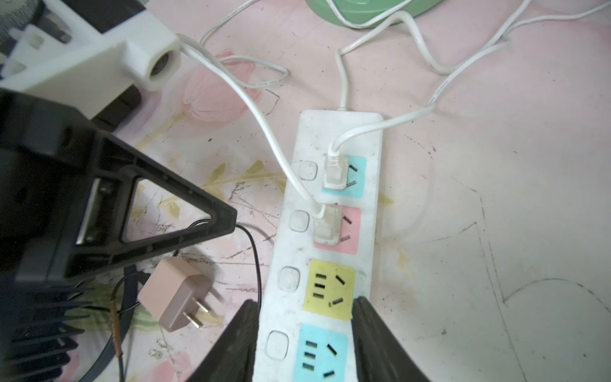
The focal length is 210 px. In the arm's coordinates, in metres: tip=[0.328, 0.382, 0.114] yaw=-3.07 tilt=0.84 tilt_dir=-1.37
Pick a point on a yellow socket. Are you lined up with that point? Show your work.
Yellow socket: pixel (329, 289)
Spot straight below the gripper: (317, 297)
Gap right in the picture: about 0.009 m
Gap up in the picture: about 0.005 m
Picture right, in the arm's axes = (cos(yaw), sin(yaw)) = (cos(-3.07), sin(-3.07)) = (-0.997, -0.072)
Picture up, in the arm's axes = (-sin(yaw), cos(yaw)) = (0.072, -0.997)
Move = gap right * picture right + gap up * picture up = 0.009 * (-0.997, -0.072) + 0.005 * (0.072, -0.997) = (-0.009, -0.006) m
Target = tip + move = (0.328, 0.382) + (-0.009, -0.006) = (0.319, 0.376) m
Distance to move = sqrt((-0.009)^2 + (-0.006)^2) = 0.011 m
Lined up (within 0.02 m)? 0.011 < 0.02, so yes
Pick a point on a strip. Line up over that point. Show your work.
Strip: pixel (313, 132)
Spot straight below the gripper: (317, 297)
Gap right in the picture: about -0.001 m
Gap up in the picture: about 0.132 m
Picture right, in the arm's axes = (cos(yaw), sin(yaw)) = (cos(-3.07), sin(-3.07)) = (-0.997, -0.072)
Picture up, in the arm's axes = (-sin(yaw), cos(yaw)) = (0.072, -0.997)
Move = gap right * picture right + gap up * picture up = -0.001 * (-0.997, -0.072) + 0.132 * (0.072, -0.997) = (0.011, -0.132) m
Target = tip + move = (0.328, 0.382) + (0.011, -0.132) = (0.339, 0.250) m
Distance to move = sqrt(0.011^2 + (-0.132)^2) = 0.132 m
Lined up before the move (within 0.02 m)? 0.132 >= 0.02, so no
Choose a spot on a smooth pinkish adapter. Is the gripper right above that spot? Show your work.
Smooth pinkish adapter: pixel (171, 297)
Spot straight below the gripper: (317, 297)
Gap right in the picture: about -0.123 m
Gap up in the picture: about -0.002 m
Picture right, in the arm's axes = (cos(yaw), sin(yaw)) = (cos(-3.07), sin(-3.07)) = (-0.997, -0.072)
Picture up, in the arm's axes = (-sin(yaw), cos(yaw)) = (0.072, -0.997)
Move = gap right * picture right + gap up * picture up = -0.123 * (-0.997, -0.072) + (-0.002) * (0.072, -0.997) = (0.122, 0.011) m
Target = tip + move = (0.328, 0.382) + (0.122, 0.011) = (0.450, 0.393) m
Distance to move = sqrt(0.122^2 + 0.011^2) = 0.122 m
Lined up (within 0.02 m)? 0.122 >= 0.02, so no
